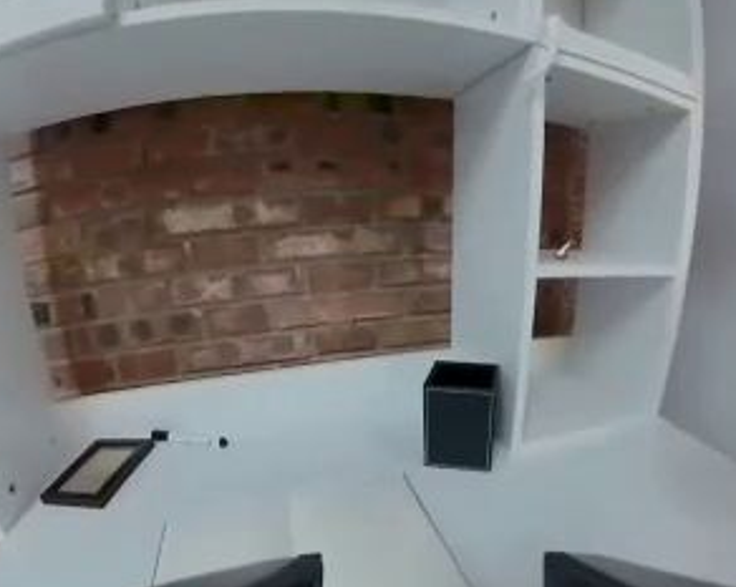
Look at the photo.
Let me know the depth of the spot at <230, 477>.
48.0 cm
What depth would a depth sensor at the camera report for the notebook near <391, 570>?
30.2 cm
Kindly provide the distance between the notebook near <391, 570> and the spot at <495, 364>.
30.1 cm
I'm trying to tell which is farther from the camera, the spot at <311, 371> or the spot at <502, 515>.
the spot at <311, 371>
